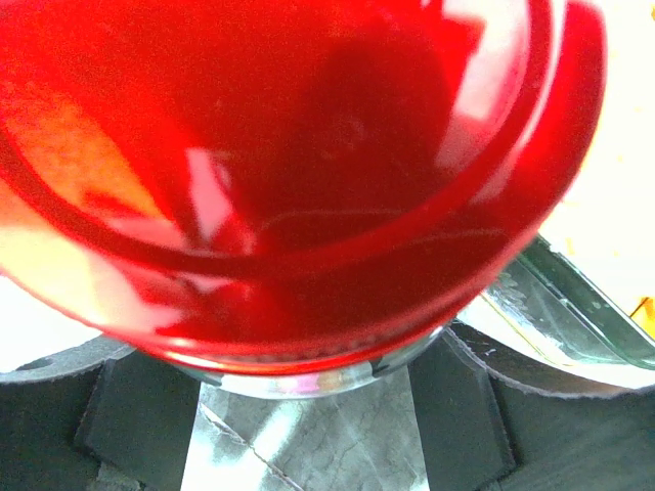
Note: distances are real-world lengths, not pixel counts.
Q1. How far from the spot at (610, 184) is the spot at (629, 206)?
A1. About 1.1cm

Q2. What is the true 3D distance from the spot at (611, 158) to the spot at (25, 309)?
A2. About 24.5cm

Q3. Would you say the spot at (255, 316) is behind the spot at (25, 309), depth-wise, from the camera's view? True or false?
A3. False

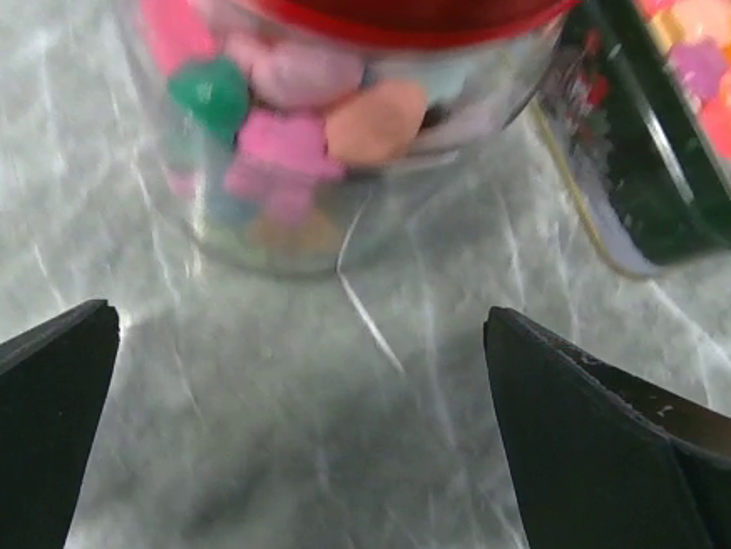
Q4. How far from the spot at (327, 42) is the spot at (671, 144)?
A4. About 11.9cm

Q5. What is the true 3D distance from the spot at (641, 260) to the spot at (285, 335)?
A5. About 10.5cm

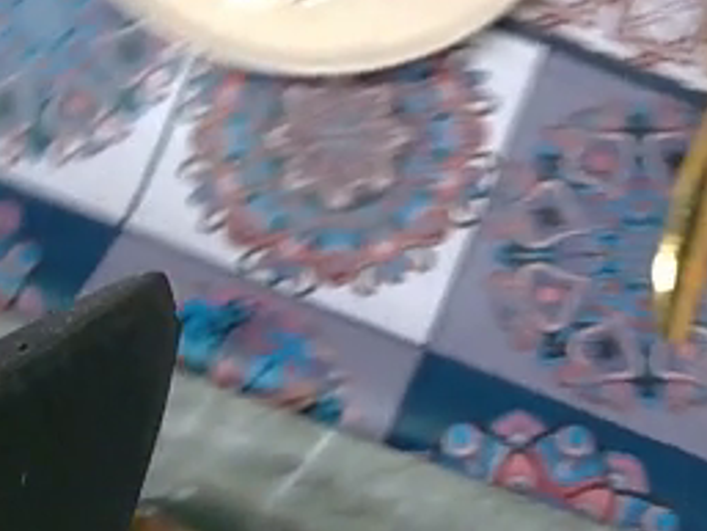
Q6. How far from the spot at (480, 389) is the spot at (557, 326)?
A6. About 3.5cm

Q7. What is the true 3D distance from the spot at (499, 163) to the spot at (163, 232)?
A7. About 12.1cm

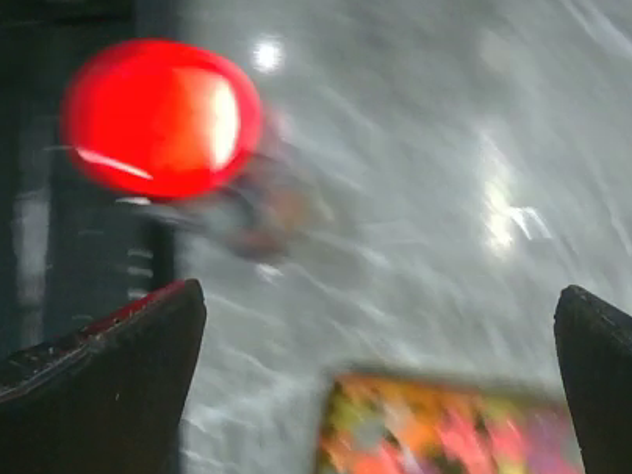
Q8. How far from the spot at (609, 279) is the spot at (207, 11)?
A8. About 29.3cm

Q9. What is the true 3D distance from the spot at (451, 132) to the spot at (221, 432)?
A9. About 21.6cm

